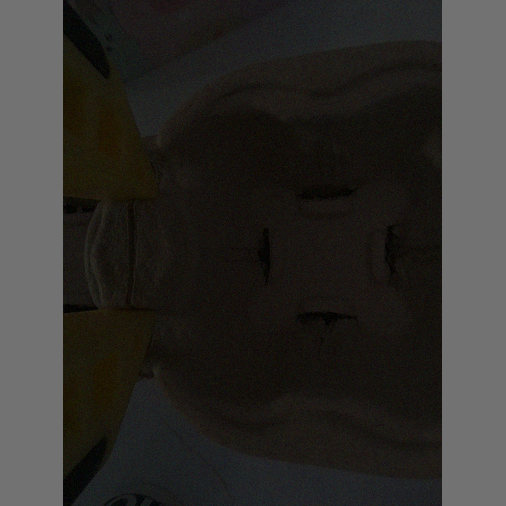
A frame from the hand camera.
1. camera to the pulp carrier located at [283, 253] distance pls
approx. 12.7 cm
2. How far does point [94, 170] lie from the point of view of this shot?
approx. 6.1 cm
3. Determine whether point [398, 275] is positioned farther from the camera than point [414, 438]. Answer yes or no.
yes
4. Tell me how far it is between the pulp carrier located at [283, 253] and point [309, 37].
approx. 15.6 cm
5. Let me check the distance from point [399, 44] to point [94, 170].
approx. 7.5 cm
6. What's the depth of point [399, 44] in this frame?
approx. 7.3 cm
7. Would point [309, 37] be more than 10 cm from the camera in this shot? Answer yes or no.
yes
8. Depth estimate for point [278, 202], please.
approx. 12.5 cm
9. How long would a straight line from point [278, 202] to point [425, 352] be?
approx. 7.3 cm
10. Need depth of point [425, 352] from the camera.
approx. 9.5 cm
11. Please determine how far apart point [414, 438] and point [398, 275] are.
approx. 5.8 cm
